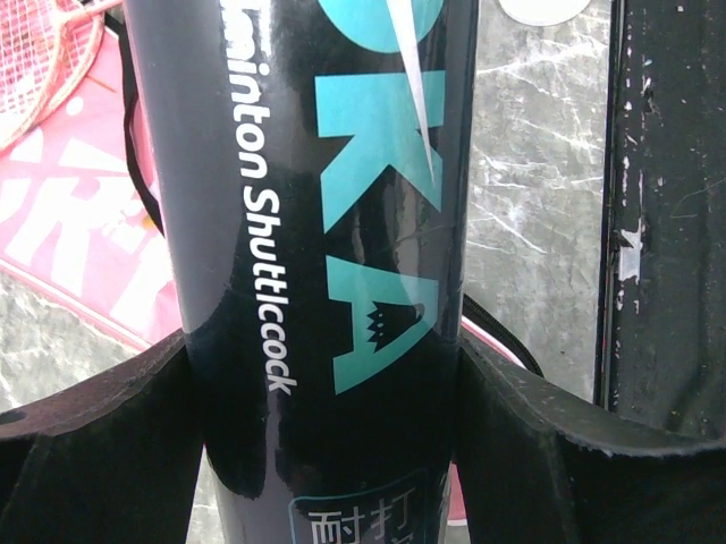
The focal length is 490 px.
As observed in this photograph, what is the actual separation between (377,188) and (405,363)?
0.120ft

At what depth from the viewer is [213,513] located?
295mm

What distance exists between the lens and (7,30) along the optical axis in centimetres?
41.6

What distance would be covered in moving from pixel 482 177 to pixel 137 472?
0.267 metres

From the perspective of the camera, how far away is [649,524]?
0.176 ft

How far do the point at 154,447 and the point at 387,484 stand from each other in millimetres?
51

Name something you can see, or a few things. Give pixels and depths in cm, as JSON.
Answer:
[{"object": "tube", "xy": [328, 170], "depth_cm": 7.8}]

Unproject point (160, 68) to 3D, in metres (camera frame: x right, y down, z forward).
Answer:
(-0.033, -0.033, 0.078)

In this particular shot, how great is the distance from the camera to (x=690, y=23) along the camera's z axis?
0.305 metres

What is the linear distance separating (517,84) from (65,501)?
0.330 metres

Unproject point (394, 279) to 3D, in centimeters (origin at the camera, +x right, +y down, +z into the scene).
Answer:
(0.6, 0.1, 8.9)

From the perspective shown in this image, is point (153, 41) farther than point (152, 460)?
No

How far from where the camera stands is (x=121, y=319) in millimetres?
326

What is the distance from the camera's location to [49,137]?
0.384m

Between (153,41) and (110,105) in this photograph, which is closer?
(153,41)

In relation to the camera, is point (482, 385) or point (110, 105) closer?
point (482, 385)

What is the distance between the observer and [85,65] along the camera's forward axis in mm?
392

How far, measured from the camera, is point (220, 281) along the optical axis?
0.292ft
